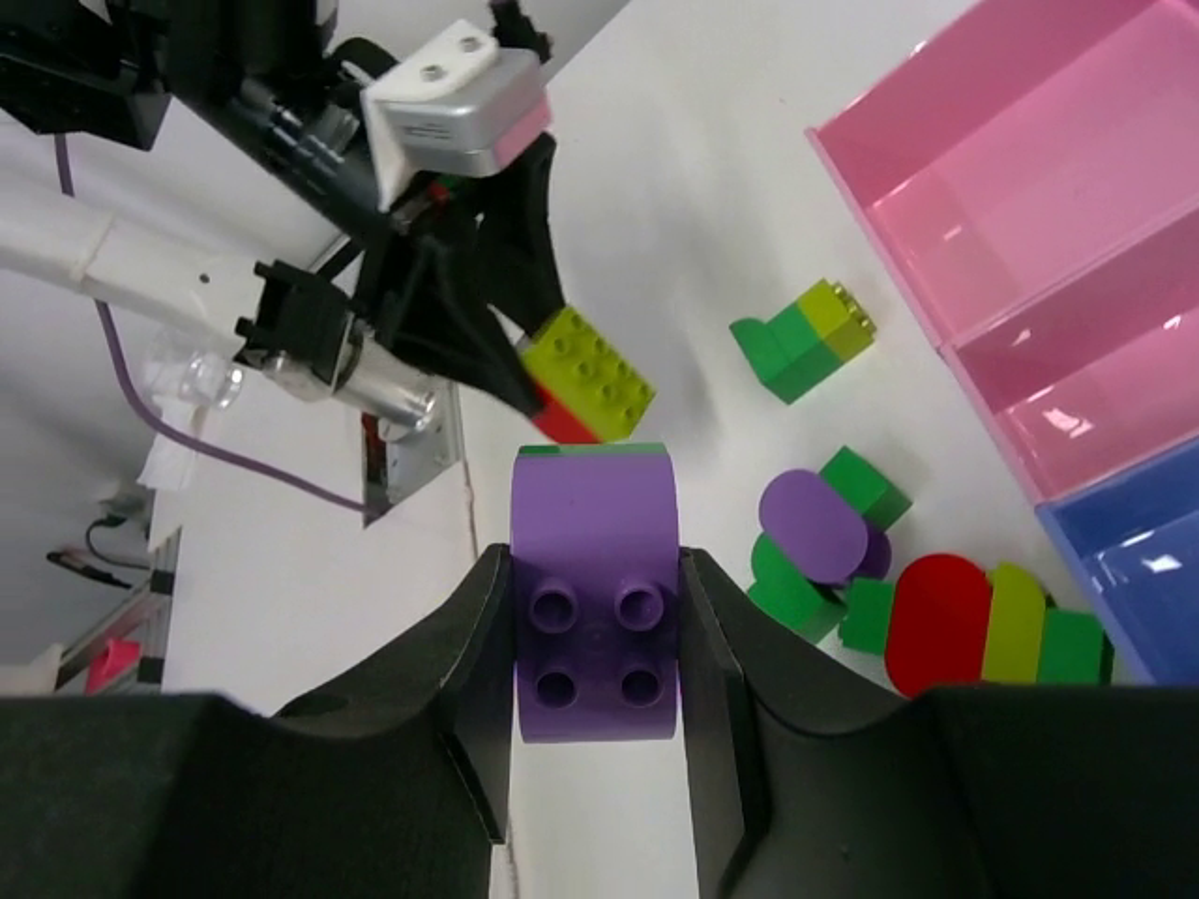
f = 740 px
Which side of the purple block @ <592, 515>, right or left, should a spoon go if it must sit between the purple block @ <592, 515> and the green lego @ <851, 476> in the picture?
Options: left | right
right

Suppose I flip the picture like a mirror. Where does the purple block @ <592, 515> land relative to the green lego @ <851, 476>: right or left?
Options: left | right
right

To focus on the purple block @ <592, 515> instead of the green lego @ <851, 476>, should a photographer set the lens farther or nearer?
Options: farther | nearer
nearer

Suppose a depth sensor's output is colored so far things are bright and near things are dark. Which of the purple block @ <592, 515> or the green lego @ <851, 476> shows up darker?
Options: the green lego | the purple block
the purple block

